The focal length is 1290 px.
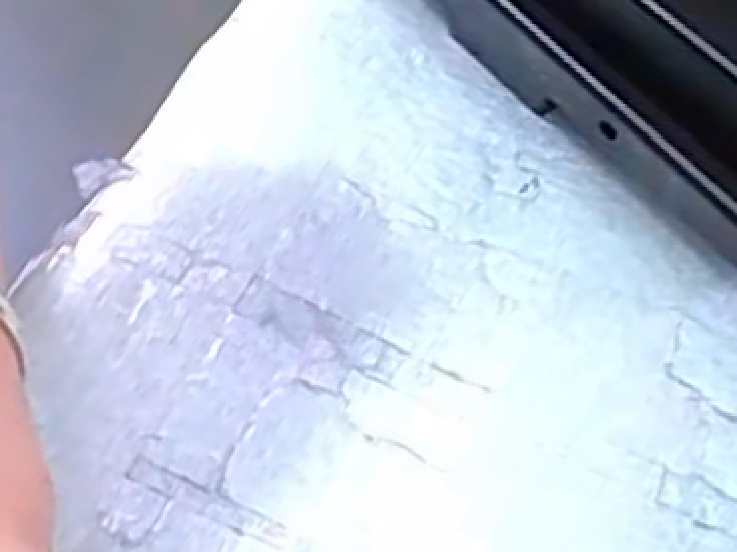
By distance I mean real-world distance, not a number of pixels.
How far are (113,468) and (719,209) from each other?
0.147 metres

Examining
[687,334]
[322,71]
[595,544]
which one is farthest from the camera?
[322,71]

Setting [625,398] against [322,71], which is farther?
[322,71]

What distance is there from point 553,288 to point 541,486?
5.3 centimetres

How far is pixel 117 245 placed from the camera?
0.982 feet

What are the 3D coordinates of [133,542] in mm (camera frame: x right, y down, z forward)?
(-47, 53, 259)

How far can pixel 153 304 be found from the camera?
29.1cm

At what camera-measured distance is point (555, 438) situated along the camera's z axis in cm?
28.7

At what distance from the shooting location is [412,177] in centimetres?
32.1

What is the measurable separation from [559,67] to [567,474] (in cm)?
10.3

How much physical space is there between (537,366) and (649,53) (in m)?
0.077

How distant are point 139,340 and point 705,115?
0.453 feet

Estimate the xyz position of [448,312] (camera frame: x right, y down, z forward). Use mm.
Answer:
(19, 8, 303)

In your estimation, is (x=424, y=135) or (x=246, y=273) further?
(x=424, y=135)

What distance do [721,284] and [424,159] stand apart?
0.254 feet

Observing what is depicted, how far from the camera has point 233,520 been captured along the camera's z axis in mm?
265

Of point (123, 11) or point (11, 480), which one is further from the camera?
point (123, 11)

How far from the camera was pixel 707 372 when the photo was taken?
0.301m

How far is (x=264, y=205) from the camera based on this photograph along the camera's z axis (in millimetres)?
310

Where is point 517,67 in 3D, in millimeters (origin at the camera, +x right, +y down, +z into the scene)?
(38, -54, 334)

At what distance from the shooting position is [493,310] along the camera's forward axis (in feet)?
1.005

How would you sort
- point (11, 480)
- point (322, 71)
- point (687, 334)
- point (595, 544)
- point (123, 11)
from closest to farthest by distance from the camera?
point (11, 480), point (595, 544), point (687, 334), point (322, 71), point (123, 11)

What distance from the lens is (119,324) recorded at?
0.942ft
